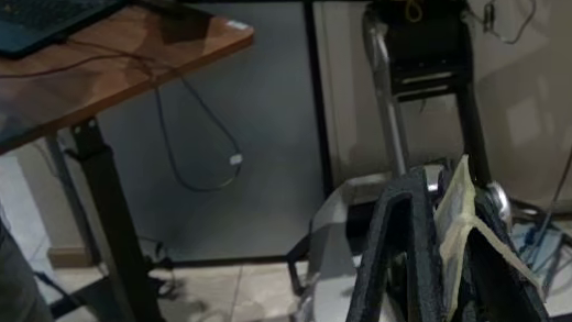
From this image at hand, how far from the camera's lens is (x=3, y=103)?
103.6cm

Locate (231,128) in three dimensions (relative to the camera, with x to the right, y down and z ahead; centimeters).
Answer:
(-12.2, -7.4, 176.9)

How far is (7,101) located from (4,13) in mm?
303

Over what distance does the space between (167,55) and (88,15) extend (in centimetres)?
21.5

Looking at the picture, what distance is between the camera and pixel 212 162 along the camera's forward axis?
6.002 feet

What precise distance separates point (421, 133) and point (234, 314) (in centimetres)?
64.7

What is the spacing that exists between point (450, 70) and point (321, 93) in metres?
0.481

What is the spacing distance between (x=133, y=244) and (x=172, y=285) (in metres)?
0.487

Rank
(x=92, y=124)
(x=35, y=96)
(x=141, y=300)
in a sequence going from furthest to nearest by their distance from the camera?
(x=141, y=300), (x=92, y=124), (x=35, y=96)

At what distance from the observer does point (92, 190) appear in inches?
54.08

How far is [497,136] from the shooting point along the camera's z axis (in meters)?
1.700

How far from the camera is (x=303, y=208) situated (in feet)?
6.200

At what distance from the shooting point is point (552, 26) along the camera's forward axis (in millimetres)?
1535

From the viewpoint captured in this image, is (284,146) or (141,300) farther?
(284,146)

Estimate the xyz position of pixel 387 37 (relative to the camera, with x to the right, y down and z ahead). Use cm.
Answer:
(17.8, -20.7, 123.9)

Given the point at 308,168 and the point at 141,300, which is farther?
the point at 308,168

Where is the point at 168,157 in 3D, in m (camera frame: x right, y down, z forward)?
(-0.279, -0.003, 1.826)

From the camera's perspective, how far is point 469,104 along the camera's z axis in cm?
128.1

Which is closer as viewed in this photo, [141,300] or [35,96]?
[35,96]

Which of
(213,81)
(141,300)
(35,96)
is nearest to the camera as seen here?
(35,96)

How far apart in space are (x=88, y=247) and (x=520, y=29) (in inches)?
48.12

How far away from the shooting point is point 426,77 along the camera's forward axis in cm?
127.5

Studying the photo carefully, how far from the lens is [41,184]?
1.892 m
